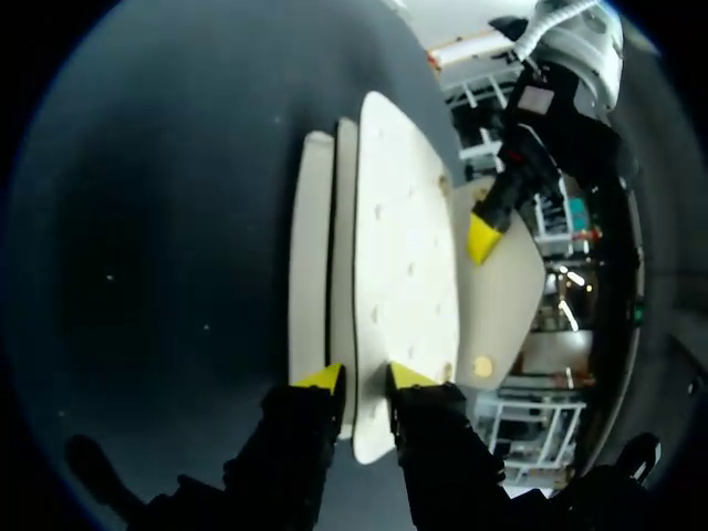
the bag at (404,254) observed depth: 126 millimetres
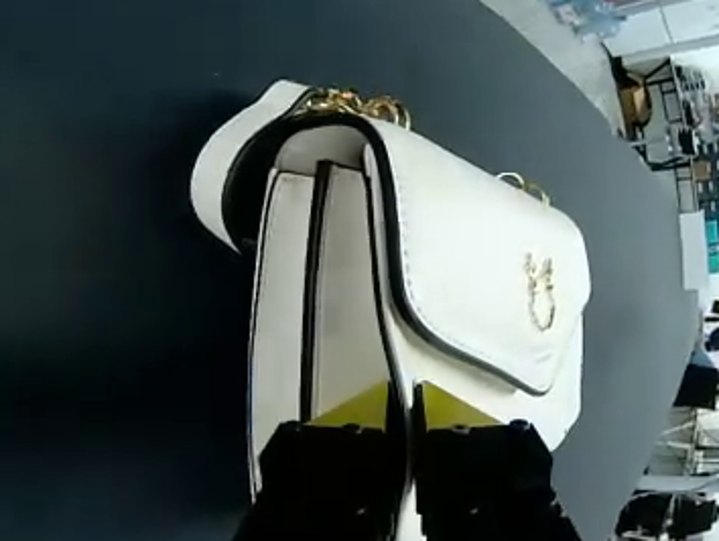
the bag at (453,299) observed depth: 120 millimetres
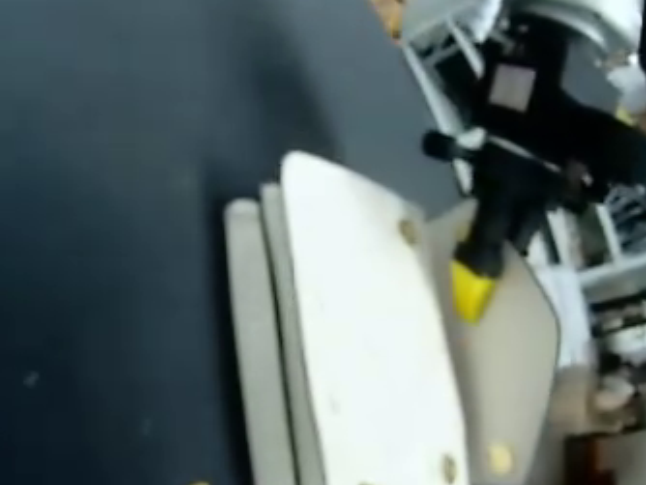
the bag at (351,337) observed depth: 188 millimetres
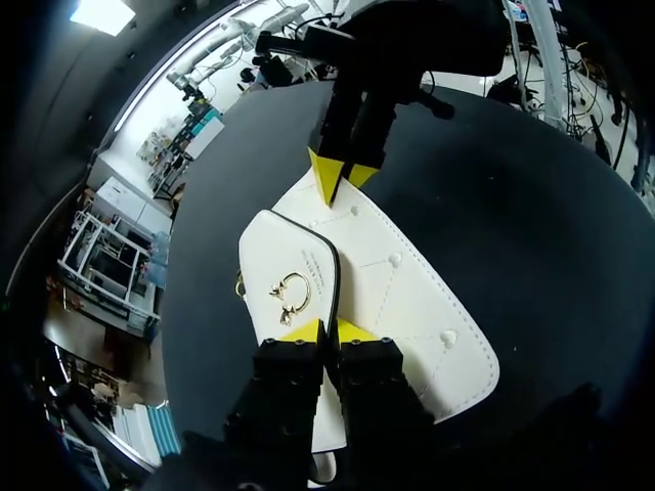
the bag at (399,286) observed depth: 101 millimetres
